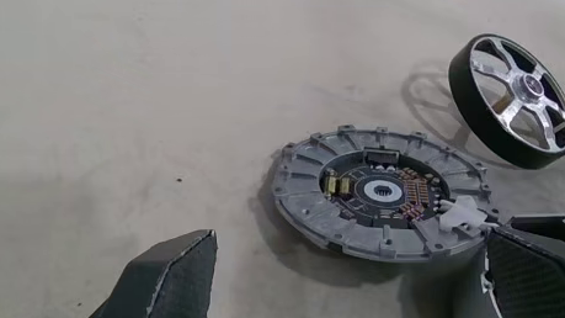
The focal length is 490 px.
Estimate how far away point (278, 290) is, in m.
0.17
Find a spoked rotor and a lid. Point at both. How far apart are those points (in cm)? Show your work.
Spoked rotor: at (513, 102), depth ≈ 26.7 cm
Lid: at (383, 191), depth ≈ 20.3 cm
Difference in the image plane ≈ 9.7 cm
Depth difference = 26.7 - 20.3 = 6.4 cm
Total distance = sqrt(difference in the image plane^2 + depth difference^2) = sqrt(9.7^2 + 6.4^2) = 11.6 cm
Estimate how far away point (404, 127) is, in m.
0.27
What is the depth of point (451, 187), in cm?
20.2
